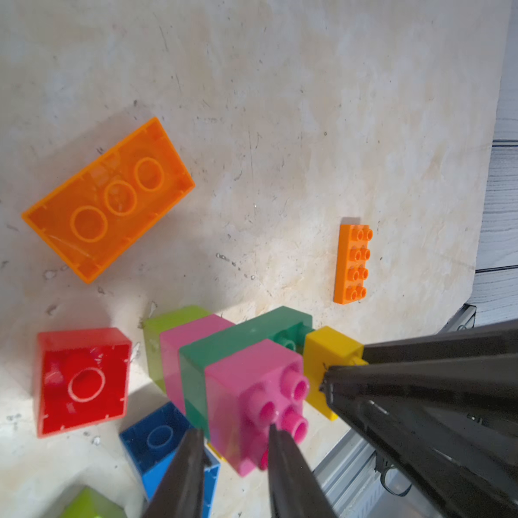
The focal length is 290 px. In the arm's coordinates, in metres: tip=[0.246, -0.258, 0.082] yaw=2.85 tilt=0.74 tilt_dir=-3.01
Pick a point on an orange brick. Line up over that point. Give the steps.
Orange brick: at (96, 214)
Where the gripper would land: (228, 438)
Offset right in the picture ~ -0.019 m
Offset up in the picture ~ 0.068 m
Picture right, in the arm's axes = (cos(yaw), sin(yaw)) = (cos(2.85), sin(2.85)) = (-0.958, 0.287)
Picture up, in the arm's axes = (-sin(yaw), cos(yaw)) = (-0.287, -0.958)
Move = offset right * picture right + offset up * picture up = -0.019 * (-0.958, 0.287) + 0.068 * (-0.287, -0.958) = (-0.001, -0.071) m
New position = tip + move = (0.246, -0.258) + (-0.001, -0.071) = (0.245, -0.329) m
Distance to move = sqrt((-0.001)**2 + (-0.071)**2) = 0.071 m
Already lined up (within 0.02 m)? 0.071 >= 0.02, so no
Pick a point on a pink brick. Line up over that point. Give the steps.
Pink brick: at (257, 383)
Where the gripper would land: (228, 438)
Offset right in the picture ~ 0.007 m
Offset up in the picture ~ 0.020 m
Picture right, in the arm's axes = (cos(yaw), sin(yaw)) = (cos(2.85), sin(2.85)) = (-0.958, 0.287)
Picture up, in the arm's axes = (-sin(yaw), cos(yaw)) = (-0.287, -0.958)
Move = offset right * picture right + offset up * picture up = 0.007 * (-0.958, 0.287) + 0.020 * (-0.287, -0.958) = (-0.012, -0.017) m
New position = tip + move = (0.246, -0.258) + (-0.012, -0.017) = (0.234, -0.275) m
Distance to move = sqrt((-0.012)**2 + (-0.017)**2) = 0.021 m
Already lined up (within 0.02 m)? 0.021 >= 0.02, so no
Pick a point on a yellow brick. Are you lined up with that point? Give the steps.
Yellow brick: at (329, 348)
Where the gripper would land: (228, 438)
Offset right in the picture ~ 0.048 m
Offset up in the picture ~ 0.018 m
Picture right, in the arm's axes = (cos(yaw), sin(yaw)) = (cos(2.85), sin(2.85)) = (-0.958, 0.287)
Picture up, in the arm's axes = (-sin(yaw), cos(yaw)) = (-0.287, -0.958)
Move = offset right * picture right + offset up * picture up = 0.048 * (-0.958, 0.287) + 0.018 * (-0.287, -0.958) = (-0.051, -0.003) m
New position = tip + move = (0.246, -0.258) + (-0.051, -0.003) = (0.195, -0.261) m
Distance to move = sqrt((-0.051)**2 + (-0.003)**2) = 0.051 m
Lined up (within 0.02 m)? 0.051 >= 0.02, so no
